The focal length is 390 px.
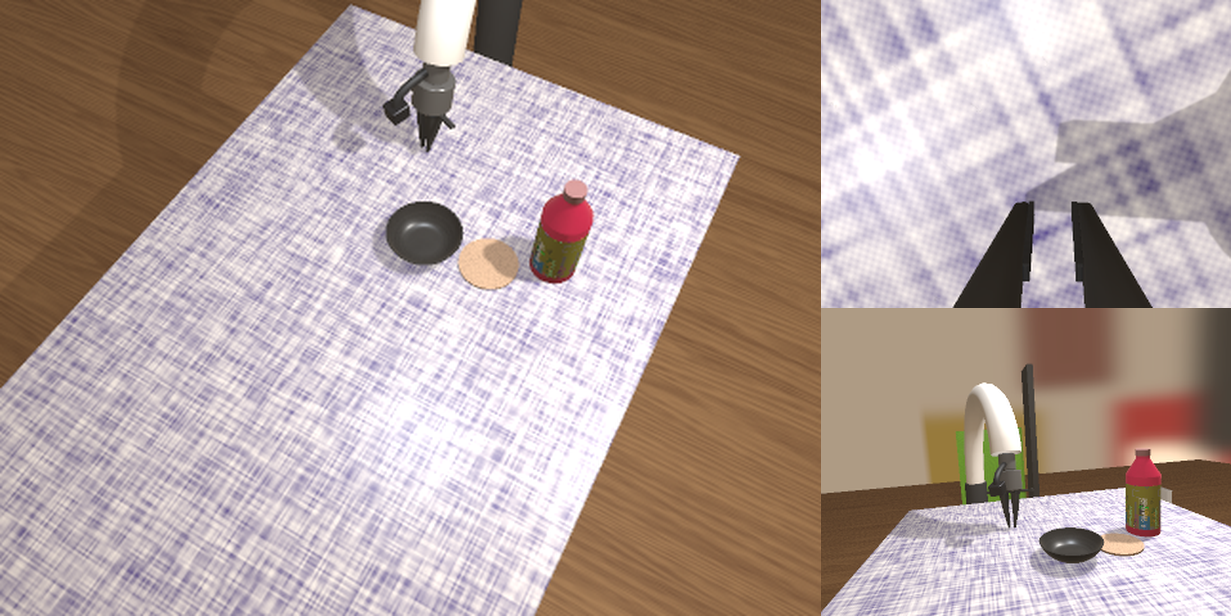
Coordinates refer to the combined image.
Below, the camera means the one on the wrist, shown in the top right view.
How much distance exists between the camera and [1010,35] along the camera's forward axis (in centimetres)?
9.1

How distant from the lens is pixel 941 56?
95 mm

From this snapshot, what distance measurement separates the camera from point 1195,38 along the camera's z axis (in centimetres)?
8.5

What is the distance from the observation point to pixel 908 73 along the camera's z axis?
0.098 m

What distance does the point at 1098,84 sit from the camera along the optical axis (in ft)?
0.301

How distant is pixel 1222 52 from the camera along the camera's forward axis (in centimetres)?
8.5
